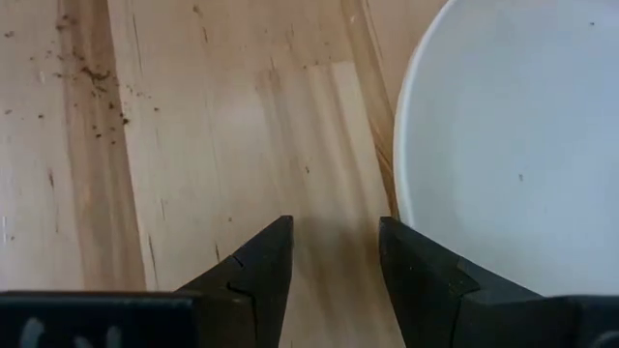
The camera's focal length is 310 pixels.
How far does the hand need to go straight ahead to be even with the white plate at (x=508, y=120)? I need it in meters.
About 0.026 meters.

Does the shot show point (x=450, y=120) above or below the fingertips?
Above.

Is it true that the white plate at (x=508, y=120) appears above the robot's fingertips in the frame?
Yes.

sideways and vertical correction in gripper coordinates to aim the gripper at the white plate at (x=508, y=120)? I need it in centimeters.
6.7 centimeters to the right, 3.4 centimeters up.

